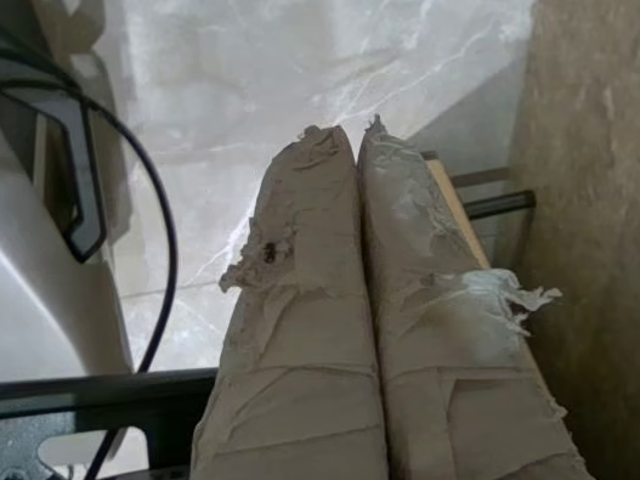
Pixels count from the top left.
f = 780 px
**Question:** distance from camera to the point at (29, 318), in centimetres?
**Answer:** 48.5 cm

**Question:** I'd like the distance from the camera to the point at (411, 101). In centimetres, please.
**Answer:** 72.7 cm

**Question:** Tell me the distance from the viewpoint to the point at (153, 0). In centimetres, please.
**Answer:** 60.5 cm

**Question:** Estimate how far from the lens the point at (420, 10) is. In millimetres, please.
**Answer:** 659 mm

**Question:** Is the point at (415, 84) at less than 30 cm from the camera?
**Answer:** Nope

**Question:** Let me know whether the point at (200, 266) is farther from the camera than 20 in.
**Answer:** Yep

